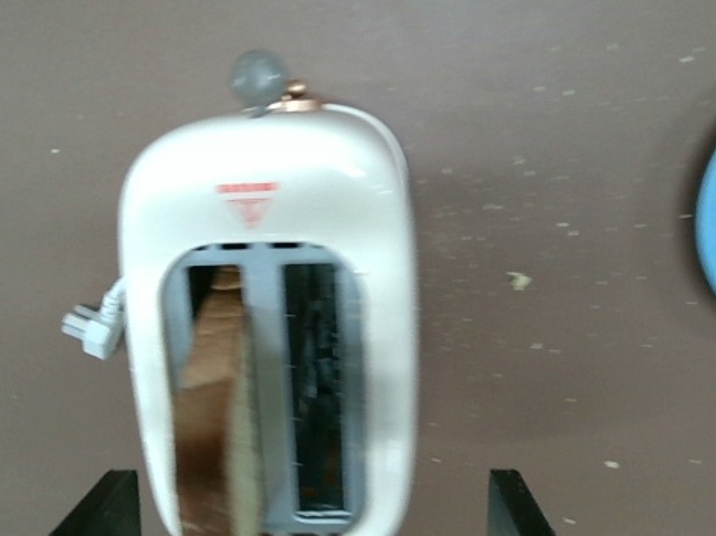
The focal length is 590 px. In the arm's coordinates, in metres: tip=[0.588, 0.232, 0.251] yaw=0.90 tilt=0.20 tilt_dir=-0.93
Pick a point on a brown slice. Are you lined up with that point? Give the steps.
Brown slice: pixel (217, 454)
Going straight down, the gripper lands at: (340, 336)
Gap right in the picture ≈ -0.038 m
Gap up in the picture ≈ -0.013 m
Picture right, in the arm's axes = (cos(yaw), sin(yaw)) = (cos(0.90), sin(0.90)) = (0.622, 0.783)
Picture up, in the arm's axes = (-sin(yaw), cos(yaw)) = (-0.783, 0.622)
Move = gap right × picture right + gap up × picture up = -0.038 × (0.622, 0.783) + (-0.013) × (-0.783, 0.622) = (-0.013, -0.038) m
Goal = tip + move = (0.588, 0.232) + (-0.013, -0.038) = (0.575, 0.194) m
Distance to move = √((-0.013)² + (-0.038)²) = 0.040 m
Lined up (within 0.02 m)? 0.040 ≥ 0.02, so no
